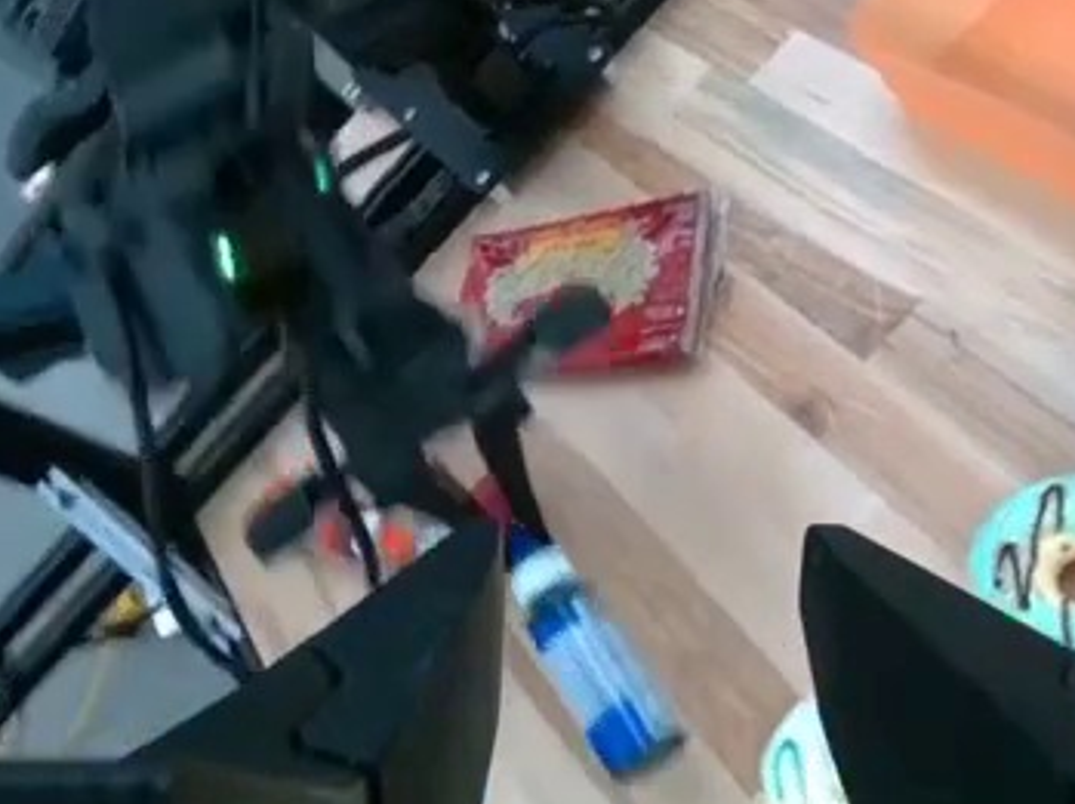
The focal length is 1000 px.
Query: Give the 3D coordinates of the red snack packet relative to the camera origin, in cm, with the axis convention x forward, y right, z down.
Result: [57.1, 4.0, -8.1]
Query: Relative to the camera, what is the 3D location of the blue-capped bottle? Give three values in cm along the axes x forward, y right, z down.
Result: [44.3, 1.3, 12.0]
